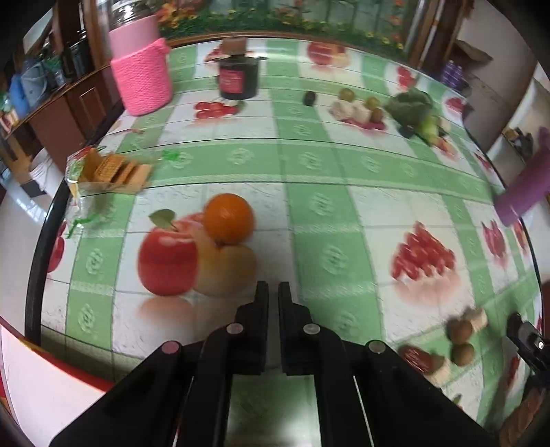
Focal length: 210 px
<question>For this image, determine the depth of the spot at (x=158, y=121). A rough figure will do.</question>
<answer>22 centimetres</answer>
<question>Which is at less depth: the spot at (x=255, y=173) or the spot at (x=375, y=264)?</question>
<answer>the spot at (x=375, y=264)</answer>
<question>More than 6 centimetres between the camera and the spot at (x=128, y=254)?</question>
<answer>yes</answer>
